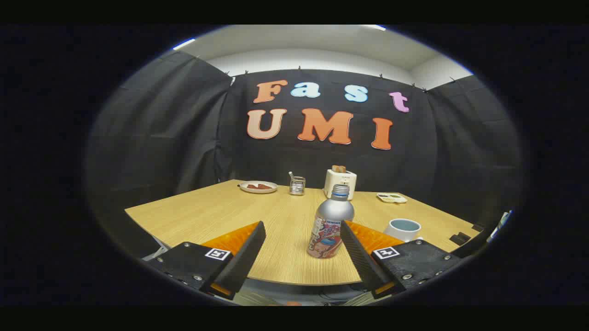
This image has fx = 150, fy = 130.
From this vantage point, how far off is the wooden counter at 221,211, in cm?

44.3 cm.

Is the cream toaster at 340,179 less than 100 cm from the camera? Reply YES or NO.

YES.

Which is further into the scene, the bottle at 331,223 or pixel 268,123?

Pixel 268,123.

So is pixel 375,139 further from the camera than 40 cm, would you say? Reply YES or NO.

YES.

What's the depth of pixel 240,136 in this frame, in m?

0.925 m.

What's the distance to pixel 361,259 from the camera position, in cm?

7.8 cm.

